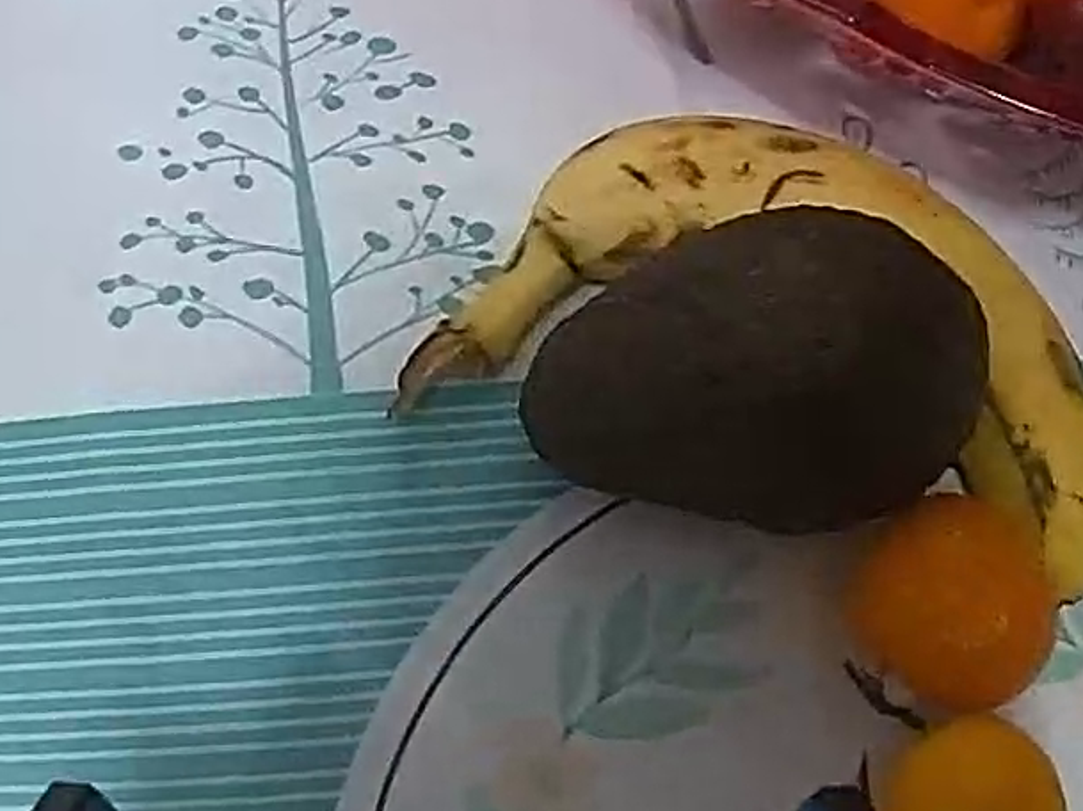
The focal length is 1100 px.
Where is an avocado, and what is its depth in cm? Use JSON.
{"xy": [786, 372], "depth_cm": 16.5}
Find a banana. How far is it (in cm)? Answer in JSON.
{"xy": [639, 187], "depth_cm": 20.3}
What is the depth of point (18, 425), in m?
0.205
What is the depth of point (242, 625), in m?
0.193
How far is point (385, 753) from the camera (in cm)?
18.6
